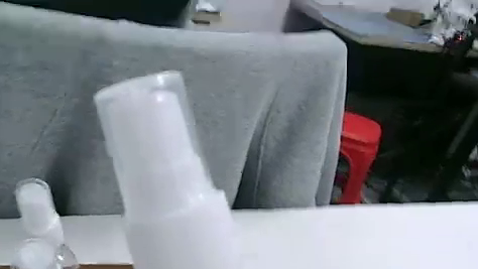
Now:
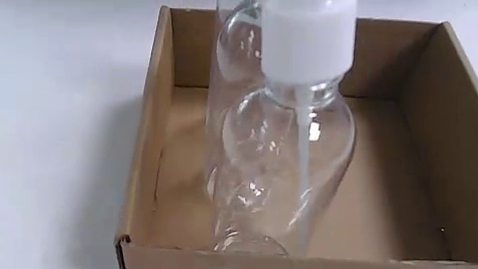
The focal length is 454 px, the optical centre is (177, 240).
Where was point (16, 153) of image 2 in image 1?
out of view
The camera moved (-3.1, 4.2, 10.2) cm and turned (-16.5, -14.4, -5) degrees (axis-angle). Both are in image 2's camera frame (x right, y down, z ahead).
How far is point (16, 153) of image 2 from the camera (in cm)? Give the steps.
Match in image 1: out of view, so can't triangulate
Depth ≈ 26.1 cm
